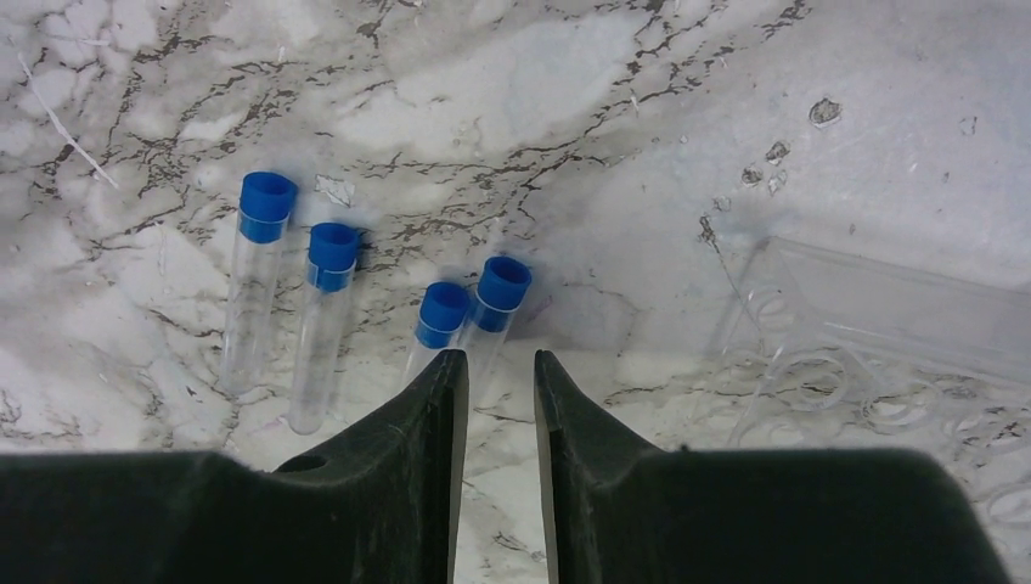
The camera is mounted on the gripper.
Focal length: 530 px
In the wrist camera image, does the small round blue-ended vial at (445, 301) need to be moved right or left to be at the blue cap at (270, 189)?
left
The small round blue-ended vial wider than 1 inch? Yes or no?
No
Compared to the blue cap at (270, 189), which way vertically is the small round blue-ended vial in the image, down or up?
down
